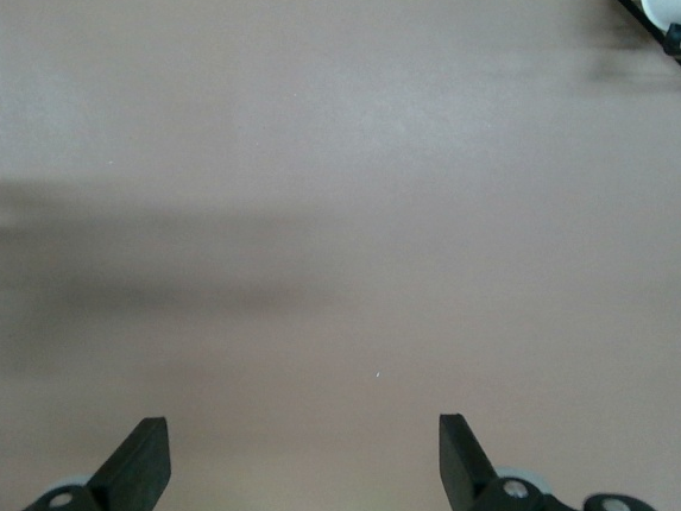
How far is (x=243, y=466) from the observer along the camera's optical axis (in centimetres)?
66.4

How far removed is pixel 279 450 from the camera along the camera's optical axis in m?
0.659

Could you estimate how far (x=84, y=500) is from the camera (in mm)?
103

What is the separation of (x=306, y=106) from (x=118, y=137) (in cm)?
23.4

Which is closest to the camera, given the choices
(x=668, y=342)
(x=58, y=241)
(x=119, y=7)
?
(x=119, y=7)

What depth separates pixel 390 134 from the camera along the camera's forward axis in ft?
1.853

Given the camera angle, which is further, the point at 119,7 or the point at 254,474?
the point at 254,474

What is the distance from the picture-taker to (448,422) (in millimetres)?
148

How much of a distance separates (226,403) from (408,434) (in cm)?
26.2

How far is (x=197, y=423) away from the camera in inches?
25.47

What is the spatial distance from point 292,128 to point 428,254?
234 mm

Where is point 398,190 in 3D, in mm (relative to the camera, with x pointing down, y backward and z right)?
(-82, -580, 73)

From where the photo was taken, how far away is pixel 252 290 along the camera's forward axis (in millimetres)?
605

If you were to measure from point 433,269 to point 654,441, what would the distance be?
42.5 centimetres

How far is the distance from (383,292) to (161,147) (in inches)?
13.19

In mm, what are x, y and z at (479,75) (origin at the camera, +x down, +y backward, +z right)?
(-217, -551, 167)

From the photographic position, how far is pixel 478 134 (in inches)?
22.33

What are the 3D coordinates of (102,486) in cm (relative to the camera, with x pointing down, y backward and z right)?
(5.7, -11.3, -5.9)

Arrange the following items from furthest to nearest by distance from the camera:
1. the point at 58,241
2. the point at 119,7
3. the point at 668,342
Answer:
1. the point at 668,342
2. the point at 58,241
3. the point at 119,7

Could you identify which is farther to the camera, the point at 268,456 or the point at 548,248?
the point at 268,456

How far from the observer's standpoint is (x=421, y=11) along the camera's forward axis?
53.4 cm

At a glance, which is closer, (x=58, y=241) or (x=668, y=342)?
(x=58, y=241)

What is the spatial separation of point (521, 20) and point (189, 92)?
0.402 m
